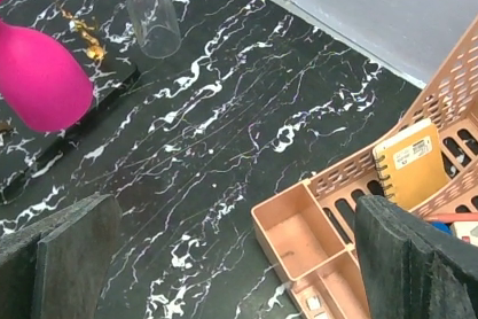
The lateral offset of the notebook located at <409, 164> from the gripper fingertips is 0.18 metres to the right.
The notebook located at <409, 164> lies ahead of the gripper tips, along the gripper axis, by 0.22 metres.
